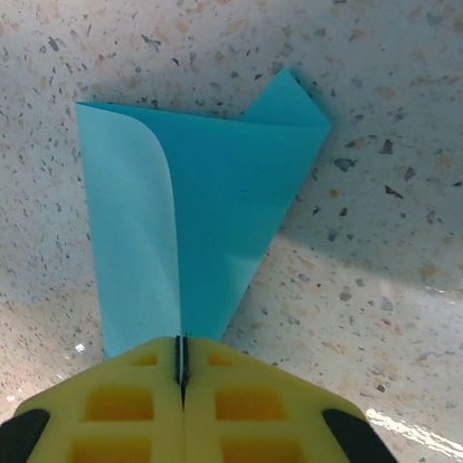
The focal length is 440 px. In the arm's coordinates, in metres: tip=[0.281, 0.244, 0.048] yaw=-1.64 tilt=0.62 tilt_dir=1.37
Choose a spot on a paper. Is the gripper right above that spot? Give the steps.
Paper: pixel (158, 186)
Going straight down, the gripper lands at: (266, 277)
Offset right in the image ≈ -0.029 m
Offset up in the image ≈ 0.025 m
Image right, in the arm's axes = (cos(yaw), sin(yaw)) = (cos(-1.64), sin(-1.64)) = (-0.069, -0.998)
Image up, in the arm's axes = (-sin(yaw), cos(yaw)) = (0.998, -0.069)
Move = offset right × image right + offset up × image up = -0.029 × (-0.069, -0.998) + 0.025 × (0.998, -0.069) = (0.027, 0.027) m
New position = tip + move = (0.281, 0.244) + (0.027, 0.027) = (0.308, 0.271) m
Distance to move = √(0.027² + 0.027²) = 0.038 m
Lined up (within 0.02 m)? 0.038 ≥ 0.02, so no
